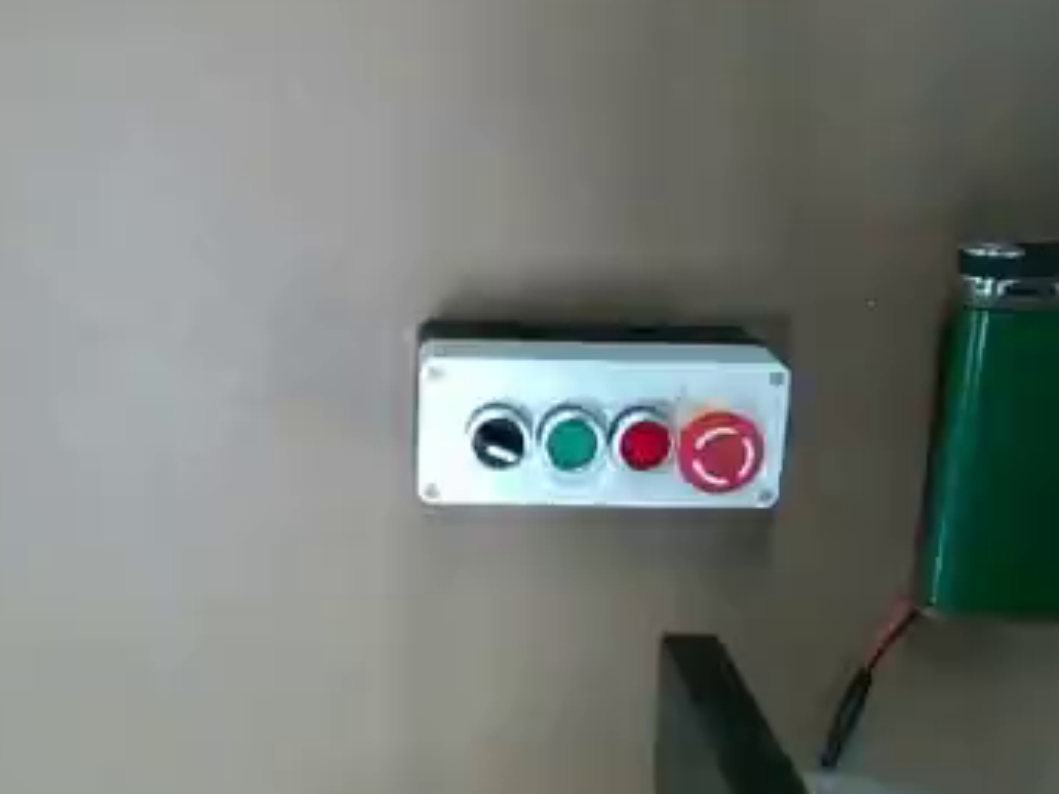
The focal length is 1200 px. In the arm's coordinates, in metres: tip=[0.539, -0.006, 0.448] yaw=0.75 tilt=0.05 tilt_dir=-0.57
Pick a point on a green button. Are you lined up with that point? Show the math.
Green button: pixel (567, 441)
Spot straight below the gripper: (364, 208)
Error right in the picture ≈ 0.093 m
Error up in the picture ≈ -0.098 m
Picture right, in the arm's axes = (cos(yaw), sin(yaw)) = (cos(0.75), sin(0.75)) = (0.732, 0.682)
Picture up, in the arm's axes = (-sin(yaw), cos(yaw)) = (-0.682, 0.732)
Move = error right × picture right + error up × picture up = 0.093 × (0.732, 0.682) + (-0.098) × (-0.682, 0.732) = (0.135, -0.008) m
New position = tip + move = (0.539, -0.006) + (0.135, -0.008) = (0.674, -0.014) m
Length of the move = √(0.135² + (-0.008)²) = 0.135 m
Lined up (within 0.02 m)? 0.135 ≥ 0.02, so no
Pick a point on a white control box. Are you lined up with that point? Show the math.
White control box: pixel (675, 426)
Spot straight below the gripper: (364, 208)
Error right in the picture ≈ 0.143 m
Error up in the picture ≈ -0.093 m
Picture right, in the arm's axes = (cos(yaw), sin(yaw)) = (cos(0.75), sin(0.75)) = (0.732, 0.682)
Picture up, in the arm's axes = (-sin(yaw), cos(yaw)) = (-0.682, 0.732)
Move = error right × picture right + error up × picture up = 0.143 × (0.732, 0.682) + (-0.093) × (-0.682, 0.732) = (0.168, 0.029) m
New position = tip + move = (0.539, -0.006) + (0.168, 0.029) = (0.707, 0.023) m
Length of the move = √(0.168² + 0.029²) = 0.170 m
Lined up (within 0.02 m)? 0.170 ≥ 0.02, so no
